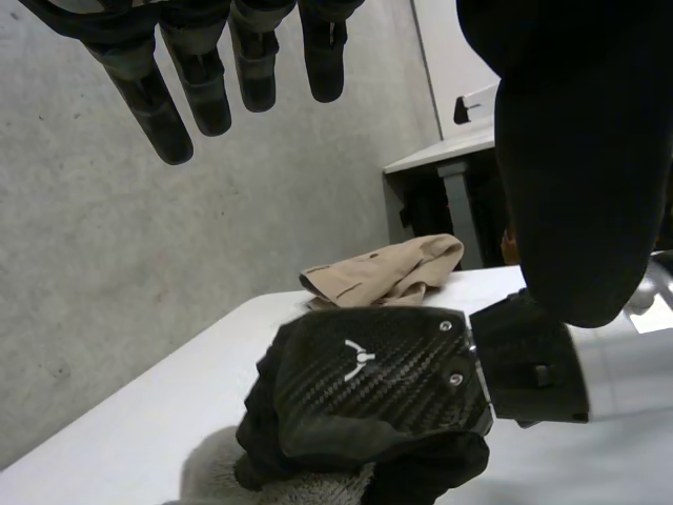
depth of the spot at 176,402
22.7 inches
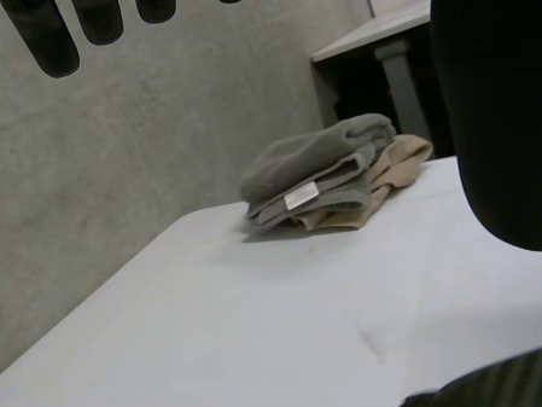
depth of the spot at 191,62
44.0 inches
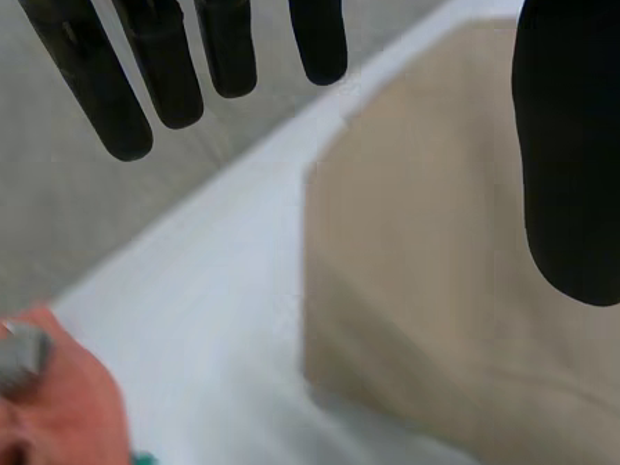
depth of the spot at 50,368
17.4 inches
